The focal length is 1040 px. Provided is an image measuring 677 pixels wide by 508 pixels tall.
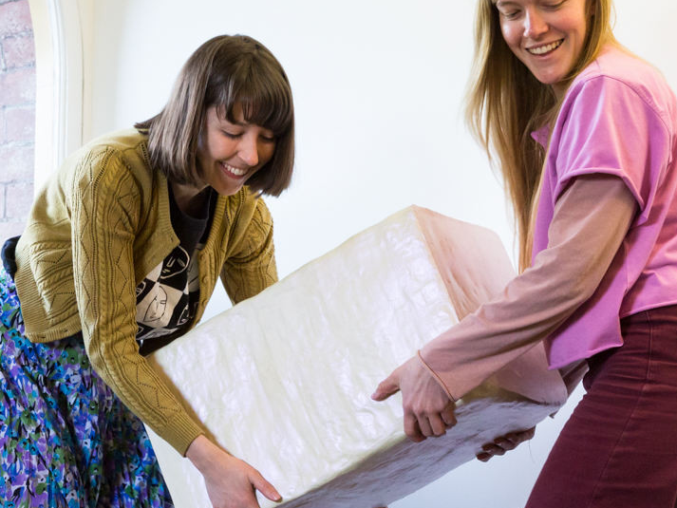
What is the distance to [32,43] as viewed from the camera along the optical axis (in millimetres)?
2442

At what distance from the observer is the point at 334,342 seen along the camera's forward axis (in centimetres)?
124

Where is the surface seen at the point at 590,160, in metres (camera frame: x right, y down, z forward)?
(0.26, -0.10, 1.07)

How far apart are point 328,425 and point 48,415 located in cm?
56

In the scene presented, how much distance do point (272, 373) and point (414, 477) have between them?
245 mm

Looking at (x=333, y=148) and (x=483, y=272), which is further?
(x=333, y=148)

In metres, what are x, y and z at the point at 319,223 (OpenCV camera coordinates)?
(-0.04, -0.06, 1.95)

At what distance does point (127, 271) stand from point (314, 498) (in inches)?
16.6

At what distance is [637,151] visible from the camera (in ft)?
3.56

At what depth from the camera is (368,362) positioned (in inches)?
47.3

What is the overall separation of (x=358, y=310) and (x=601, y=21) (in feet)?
1.45

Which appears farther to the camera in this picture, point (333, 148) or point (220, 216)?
point (333, 148)

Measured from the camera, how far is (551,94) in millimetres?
1334

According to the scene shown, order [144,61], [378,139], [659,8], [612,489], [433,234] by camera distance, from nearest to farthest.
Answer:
[612,489]
[433,234]
[659,8]
[378,139]
[144,61]

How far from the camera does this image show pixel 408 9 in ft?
5.97

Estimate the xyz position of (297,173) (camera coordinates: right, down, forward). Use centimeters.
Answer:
(-8, -15, 200)

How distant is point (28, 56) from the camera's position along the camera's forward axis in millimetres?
2436

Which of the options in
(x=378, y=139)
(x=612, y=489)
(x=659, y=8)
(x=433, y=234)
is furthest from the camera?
(x=378, y=139)

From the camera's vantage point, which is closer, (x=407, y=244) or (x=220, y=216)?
(x=407, y=244)

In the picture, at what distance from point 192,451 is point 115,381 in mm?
155

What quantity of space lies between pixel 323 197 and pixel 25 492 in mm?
759

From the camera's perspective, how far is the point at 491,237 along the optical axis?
4.64 feet

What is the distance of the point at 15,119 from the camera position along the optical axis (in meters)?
2.40
